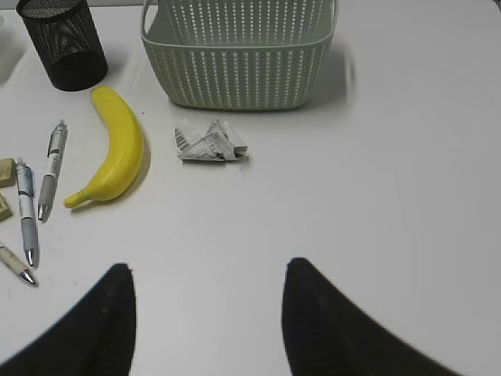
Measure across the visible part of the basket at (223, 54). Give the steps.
Actual size: about 18.6 cm
Edge pixels: (147, 55), (326, 55)
Size in pixels = 326 - 147 = 179 px
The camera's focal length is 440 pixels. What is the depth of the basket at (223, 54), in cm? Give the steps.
Depth = focal length * actual size / size in pixels = 440 * 18.6 / 179 = 45.7 cm
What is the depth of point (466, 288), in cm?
35.4
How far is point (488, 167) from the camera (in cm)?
42.7
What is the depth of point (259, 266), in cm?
38.4
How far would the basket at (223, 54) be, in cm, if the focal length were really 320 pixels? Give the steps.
Depth = focal length * actual size / size in pixels = 320 * 18.6 / 179 = 33.3 cm
